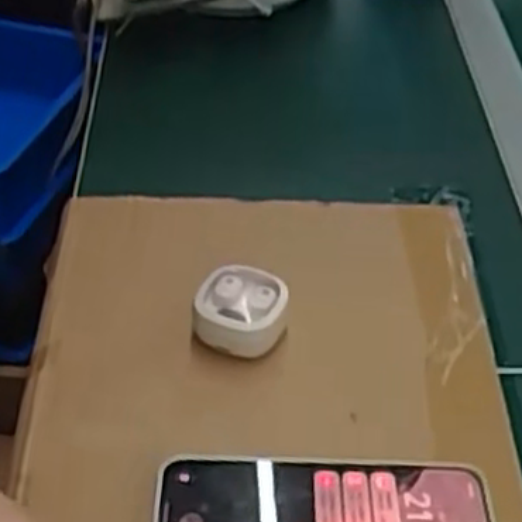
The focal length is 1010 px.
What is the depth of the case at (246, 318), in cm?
56.1
